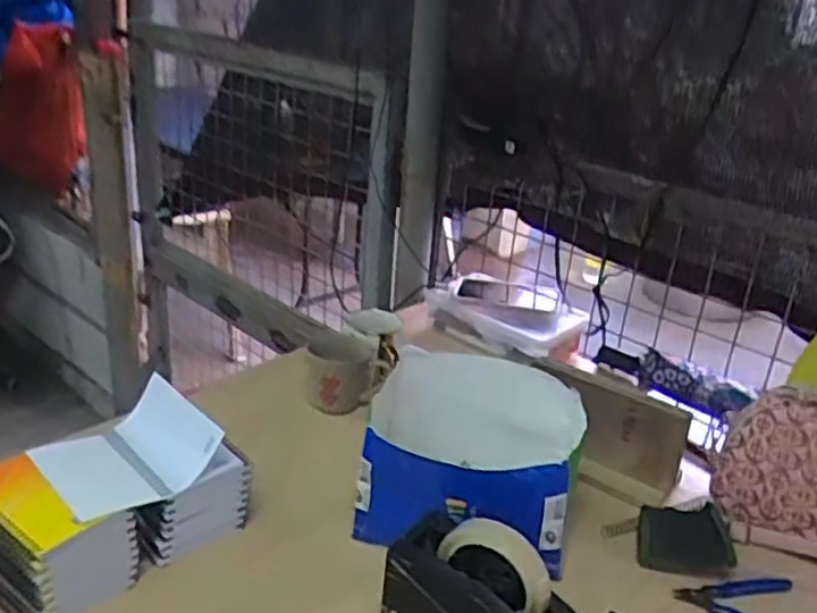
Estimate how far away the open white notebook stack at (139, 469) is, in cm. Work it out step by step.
Opposite edges: (77, 521), (223, 431)
Real size ≈ 16.8 cm
Size in pixels = √((223 − 77)² + (521 − 431)²) = 172 px
Focal length ≈ 770 px
Distance from the camera = focal length × real size / size in pixels = 770 × 16.8 / 172 = 75.2 cm
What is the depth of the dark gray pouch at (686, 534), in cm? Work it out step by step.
Opposite edges: (636, 538), (732, 538)
Real size ≈ 10.1 cm
Size in pixels = 732 − 636 = 96 px
Distance from the camera = focal length × real size / size in pixels = 770 × 10.1 / 96 = 81.0 cm
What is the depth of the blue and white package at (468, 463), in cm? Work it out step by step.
Opposite edges: (363, 438), (571, 478)
Real size ≈ 22.5 cm
Size in pixels = √((571 − 363)² + (478 − 438)²) = 212 px
Distance from the camera = focal length × real size / size in pixels = 770 × 22.5 / 212 = 81.7 cm
